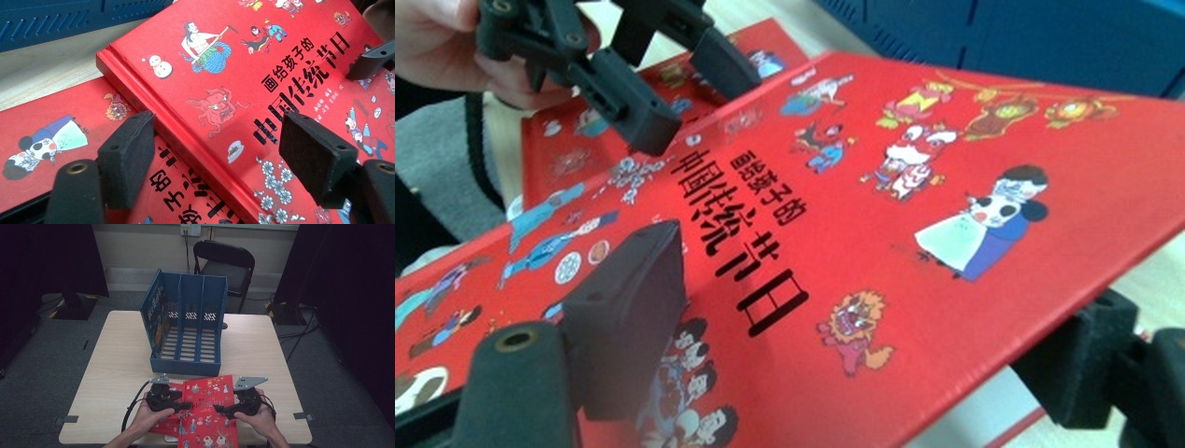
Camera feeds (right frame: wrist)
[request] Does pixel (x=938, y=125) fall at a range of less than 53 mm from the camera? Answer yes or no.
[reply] No
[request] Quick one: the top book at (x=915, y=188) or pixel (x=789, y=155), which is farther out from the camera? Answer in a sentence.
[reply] Seen from the camera, of pixel (x=789, y=155) and the top book at (x=915, y=188) the further one is pixel (x=789, y=155).
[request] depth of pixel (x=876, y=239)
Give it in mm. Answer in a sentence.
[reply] Pixel (x=876, y=239) is at a depth of 88 mm.
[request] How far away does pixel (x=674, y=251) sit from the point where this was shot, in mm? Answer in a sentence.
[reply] Pixel (x=674, y=251) has a depth from the camera of 89 mm.
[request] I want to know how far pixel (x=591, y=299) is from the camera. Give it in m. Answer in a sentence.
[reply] Pixel (x=591, y=299) is at a depth of 0.065 m.
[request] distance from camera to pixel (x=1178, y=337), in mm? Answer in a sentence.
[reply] The estimated depth of pixel (x=1178, y=337) from the camera is 62 mm.
